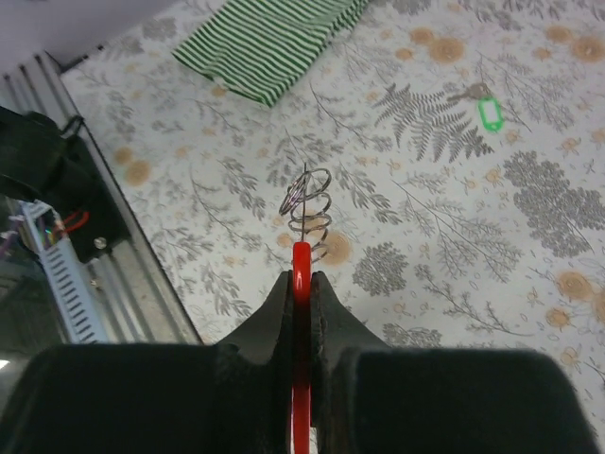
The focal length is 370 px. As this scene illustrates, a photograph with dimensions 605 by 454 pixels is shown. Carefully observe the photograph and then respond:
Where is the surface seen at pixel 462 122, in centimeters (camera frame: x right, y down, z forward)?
(19.4, -13.5, 45.6)

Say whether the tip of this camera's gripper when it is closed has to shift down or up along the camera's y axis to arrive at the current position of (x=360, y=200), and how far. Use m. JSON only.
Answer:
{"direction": "up", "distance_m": 0.056}

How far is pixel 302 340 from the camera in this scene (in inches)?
4.26

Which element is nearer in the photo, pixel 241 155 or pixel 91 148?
pixel 241 155

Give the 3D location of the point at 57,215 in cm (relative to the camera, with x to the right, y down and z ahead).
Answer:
(-34.1, -2.2, 50.2)

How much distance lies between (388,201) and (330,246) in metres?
0.09

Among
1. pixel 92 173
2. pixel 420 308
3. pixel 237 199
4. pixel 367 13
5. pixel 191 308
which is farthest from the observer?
pixel 367 13

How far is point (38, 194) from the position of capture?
0.42m

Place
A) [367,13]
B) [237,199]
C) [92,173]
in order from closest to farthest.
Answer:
1. [237,199]
2. [92,173]
3. [367,13]

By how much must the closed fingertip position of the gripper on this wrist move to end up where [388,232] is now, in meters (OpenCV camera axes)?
(0.095, -0.017, 0.275)

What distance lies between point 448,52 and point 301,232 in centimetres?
31.8

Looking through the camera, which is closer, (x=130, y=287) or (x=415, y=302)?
(x=415, y=302)

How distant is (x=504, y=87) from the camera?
18.22 inches

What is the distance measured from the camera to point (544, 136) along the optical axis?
43.3 centimetres

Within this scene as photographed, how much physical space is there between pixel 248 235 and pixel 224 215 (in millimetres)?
43

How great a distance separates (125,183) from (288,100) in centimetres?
25.0

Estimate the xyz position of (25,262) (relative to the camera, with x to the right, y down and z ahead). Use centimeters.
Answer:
(-37.3, 4.2, 48.7)

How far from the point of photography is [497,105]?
0.45 meters

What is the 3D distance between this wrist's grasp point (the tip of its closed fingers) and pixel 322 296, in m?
0.04

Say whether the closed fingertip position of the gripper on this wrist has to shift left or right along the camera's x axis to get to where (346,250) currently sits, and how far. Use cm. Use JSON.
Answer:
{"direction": "right", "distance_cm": 4.7}

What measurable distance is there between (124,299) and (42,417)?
0.47 m

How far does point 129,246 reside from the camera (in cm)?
47.0

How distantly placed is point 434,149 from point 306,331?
39.6 cm

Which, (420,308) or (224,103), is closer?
(420,308)

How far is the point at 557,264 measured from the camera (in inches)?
15.13

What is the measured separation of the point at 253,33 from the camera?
0.54 metres

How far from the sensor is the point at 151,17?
0.60 m
